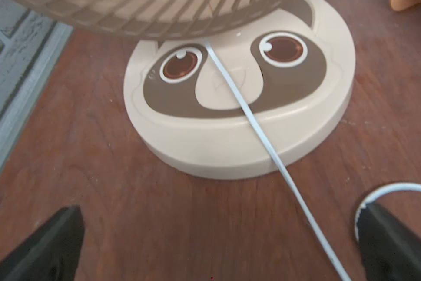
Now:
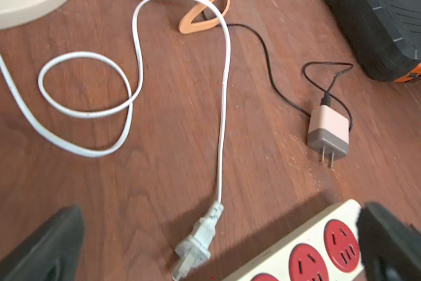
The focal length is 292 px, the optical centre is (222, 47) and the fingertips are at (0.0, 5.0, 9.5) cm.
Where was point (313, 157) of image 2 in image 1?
out of view
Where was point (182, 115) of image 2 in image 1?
out of view
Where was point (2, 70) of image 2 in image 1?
[311, 223]
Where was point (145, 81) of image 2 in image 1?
out of view
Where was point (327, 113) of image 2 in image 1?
out of view
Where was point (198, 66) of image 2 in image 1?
out of view
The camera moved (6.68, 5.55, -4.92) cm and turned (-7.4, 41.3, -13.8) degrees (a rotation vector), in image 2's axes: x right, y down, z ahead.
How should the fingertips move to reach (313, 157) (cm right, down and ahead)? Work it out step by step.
Match in image 1: out of view, so can't triangulate
Depth by eye ≈ 32.0 cm
Right of the camera ≈ 9.9 cm
Down from the camera ≈ 11.3 cm
From the fingertips = (right, down, depth) − fingertips = (9.9, 11.3, 32.0) − (0.0, 5.0, 9.5) = (9.9, 6.3, 22.5) cm
Would closing now pinch that exact spot? no
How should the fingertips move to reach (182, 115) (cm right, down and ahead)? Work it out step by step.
Match in image 1: out of view, so can't triangulate
Depth by eye ≈ 27.4 cm
Right of the camera ≈ -3.8 cm
Down from the camera ≈ 6.0 cm
From the fingertips = (right, down, depth) − fingertips = (-3.8, 6.0, 27.4) − (0.0, 5.0, 9.5) = (-3.8, 1.0, 17.9) cm
Would closing now pinch that exact spot? no
